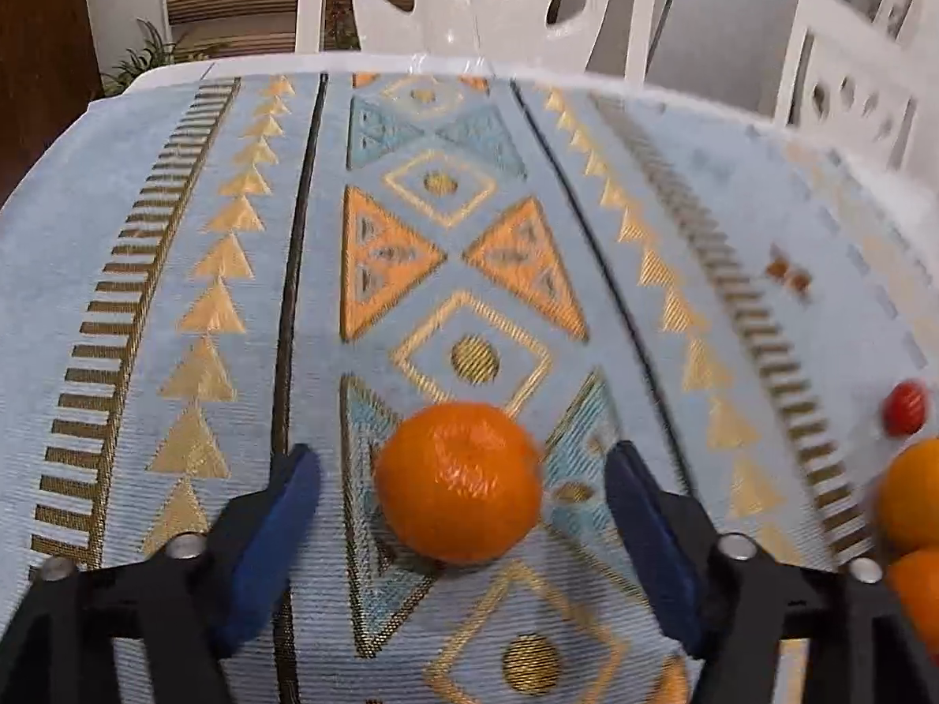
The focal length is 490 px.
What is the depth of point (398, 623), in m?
0.111
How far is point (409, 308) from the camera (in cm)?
17.6
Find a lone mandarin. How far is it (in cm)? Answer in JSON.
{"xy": [460, 482], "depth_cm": 10.5}
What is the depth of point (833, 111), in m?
0.465
